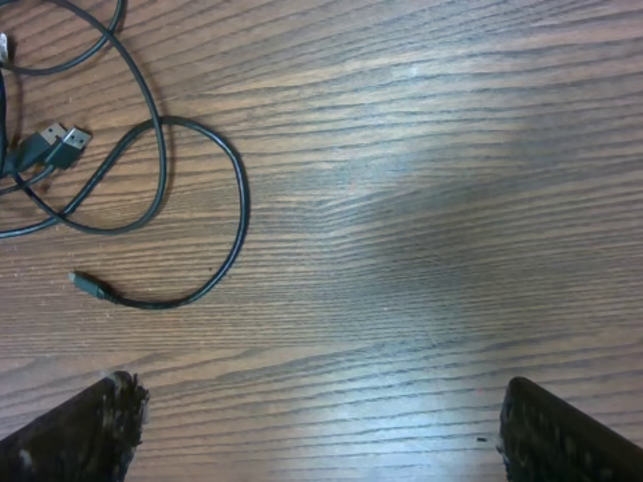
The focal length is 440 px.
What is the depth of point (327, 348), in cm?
27.4
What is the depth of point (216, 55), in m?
0.250
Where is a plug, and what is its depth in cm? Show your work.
Position in the image: (62, 155)
Opposite edges: (55, 165), (84, 133)
Size in pixels = sqrt((84 - 55)^2 + (165 - 133)^2) = 43 px
True size ≈ 2.8 cm
Depth = focal length * true size / size in pixels = 440 * 2.8 / 43 = 28.7 cm
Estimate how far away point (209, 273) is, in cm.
28.2
